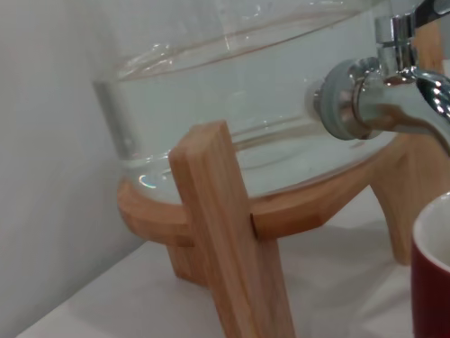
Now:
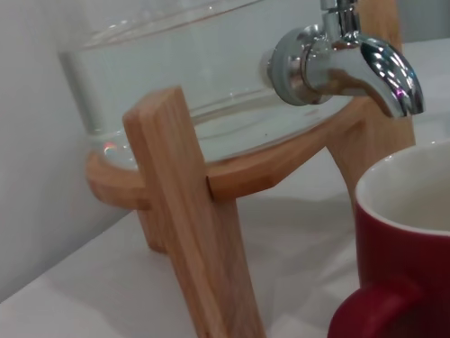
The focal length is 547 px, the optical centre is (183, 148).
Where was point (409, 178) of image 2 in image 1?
out of view
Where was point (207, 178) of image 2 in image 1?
[251, 215]
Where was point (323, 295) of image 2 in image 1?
[364, 332]
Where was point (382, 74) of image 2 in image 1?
[440, 110]
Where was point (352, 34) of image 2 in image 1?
[409, 69]
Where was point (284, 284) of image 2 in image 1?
[322, 319]
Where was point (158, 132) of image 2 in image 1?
[206, 171]
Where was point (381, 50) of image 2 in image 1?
[438, 84]
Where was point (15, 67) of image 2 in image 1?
[42, 89]
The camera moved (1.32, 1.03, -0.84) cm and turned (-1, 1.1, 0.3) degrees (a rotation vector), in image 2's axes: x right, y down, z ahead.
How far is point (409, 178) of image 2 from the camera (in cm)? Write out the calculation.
Match in image 1: out of view, so can't triangulate
Depth by eye ≈ 22.3 cm
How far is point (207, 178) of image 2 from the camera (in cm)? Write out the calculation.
Match in image 1: (251, 215)
Lens distortion: small
With the camera's turn undone = (251, 215) rotated by (1, -1.1, -0.3) degrees = (241, 205)
Shift in x = 241 - 207 = 34 px
Pixels from centre = 241 - 183 = 58 px
Depth = (focal length × move right - pixels from centre × move ahead) / shift = (547 × 1.32 - 58 × (-0.84)) / 34 = (722.04 - (-48.72)) / 34 = 770.76 / 34 = 22.7 cm
